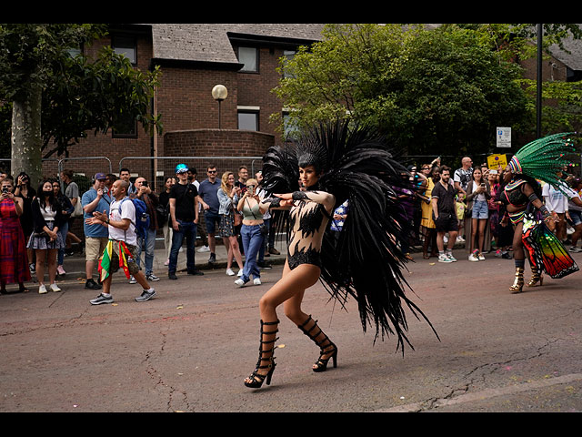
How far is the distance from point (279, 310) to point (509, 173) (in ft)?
13.1

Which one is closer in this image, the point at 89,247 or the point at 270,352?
the point at 270,352

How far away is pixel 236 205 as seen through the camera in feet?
37.2

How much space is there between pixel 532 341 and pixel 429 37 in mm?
16645

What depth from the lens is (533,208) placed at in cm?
857

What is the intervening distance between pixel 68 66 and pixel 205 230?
205 inches

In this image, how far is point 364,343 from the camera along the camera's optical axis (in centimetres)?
600

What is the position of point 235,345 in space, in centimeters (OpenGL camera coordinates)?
(-58, -132, -603)

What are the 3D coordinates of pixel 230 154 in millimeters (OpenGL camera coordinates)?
(-1876, 1989, -18000)

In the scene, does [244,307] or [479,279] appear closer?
[244,307]

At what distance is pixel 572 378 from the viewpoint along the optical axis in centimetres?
476

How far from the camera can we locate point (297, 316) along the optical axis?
518cm

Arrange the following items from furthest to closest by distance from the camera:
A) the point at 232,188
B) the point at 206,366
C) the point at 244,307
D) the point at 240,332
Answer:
the point at 232,188, the point at 244,307, the point at 240,332, the point at 206,366

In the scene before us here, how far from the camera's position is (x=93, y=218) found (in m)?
8.97

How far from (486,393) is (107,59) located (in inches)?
498

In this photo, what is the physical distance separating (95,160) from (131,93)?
2.15 m

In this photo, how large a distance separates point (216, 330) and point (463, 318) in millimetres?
2932

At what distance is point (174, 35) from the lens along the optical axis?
24469mm

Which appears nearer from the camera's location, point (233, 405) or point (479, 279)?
point (233, 405)

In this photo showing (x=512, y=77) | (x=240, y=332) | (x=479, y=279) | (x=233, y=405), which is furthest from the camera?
(x=512, y=77)

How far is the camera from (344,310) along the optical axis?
296 inches

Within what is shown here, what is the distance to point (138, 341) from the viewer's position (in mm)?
6324

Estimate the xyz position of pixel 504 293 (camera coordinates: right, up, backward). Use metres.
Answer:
(3.08, -1.08, -8.37)
